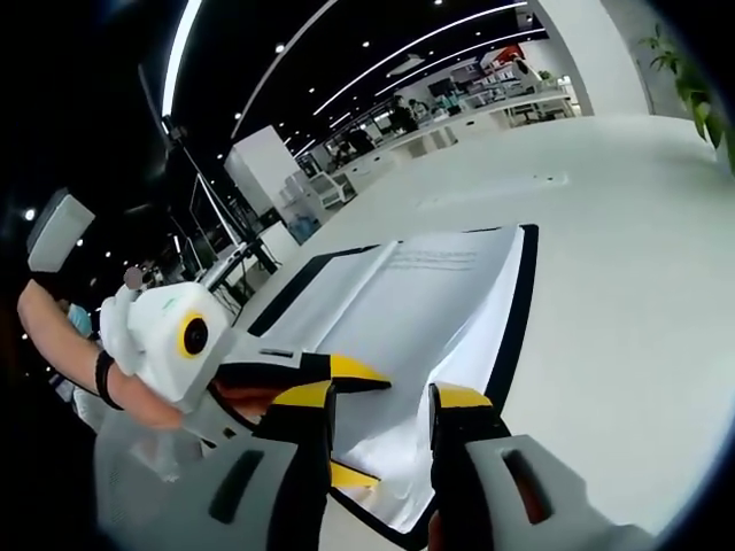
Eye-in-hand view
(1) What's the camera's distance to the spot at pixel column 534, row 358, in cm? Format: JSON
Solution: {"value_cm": 13.5}
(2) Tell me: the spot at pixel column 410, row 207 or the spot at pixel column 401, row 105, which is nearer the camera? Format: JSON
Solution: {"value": "spot at pixel column 410, row 207"}
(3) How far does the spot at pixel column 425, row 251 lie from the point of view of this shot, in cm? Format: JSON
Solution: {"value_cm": 29.5}
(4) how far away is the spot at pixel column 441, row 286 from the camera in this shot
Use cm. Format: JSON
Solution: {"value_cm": 23.7}
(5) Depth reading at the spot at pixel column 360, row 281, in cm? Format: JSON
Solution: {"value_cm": 32.8}
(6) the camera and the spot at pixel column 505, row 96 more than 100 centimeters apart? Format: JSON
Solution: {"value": true}
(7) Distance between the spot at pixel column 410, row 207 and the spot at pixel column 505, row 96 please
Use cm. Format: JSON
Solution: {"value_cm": 437.1}
